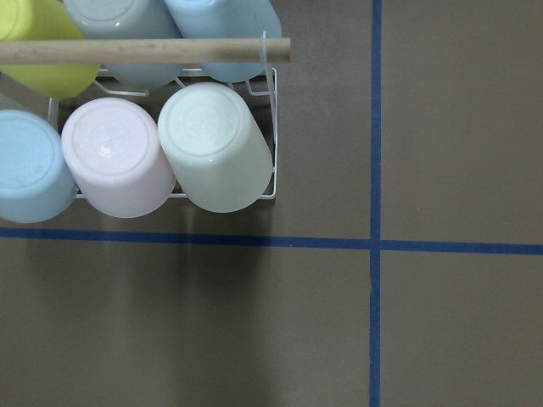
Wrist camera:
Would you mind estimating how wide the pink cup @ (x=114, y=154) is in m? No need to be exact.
It's about 0.05 meters across.

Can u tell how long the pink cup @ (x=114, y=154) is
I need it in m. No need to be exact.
I'd say 0.09 meters.

